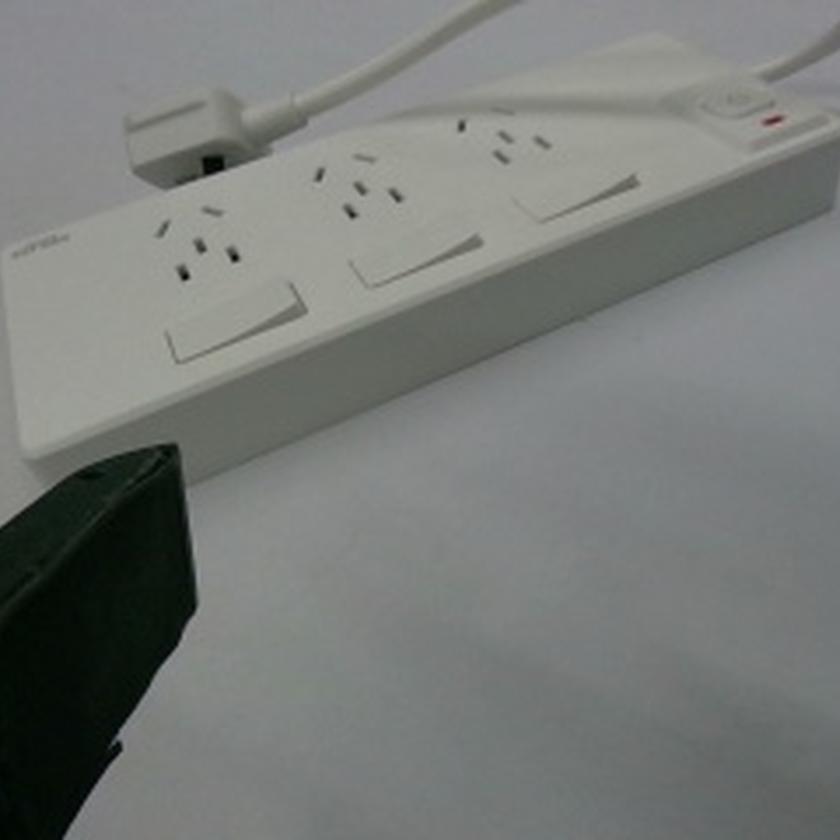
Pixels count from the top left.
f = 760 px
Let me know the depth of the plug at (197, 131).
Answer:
Approx. 0.216 meters.
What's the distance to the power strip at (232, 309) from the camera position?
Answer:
Approx. 0.168 meters.
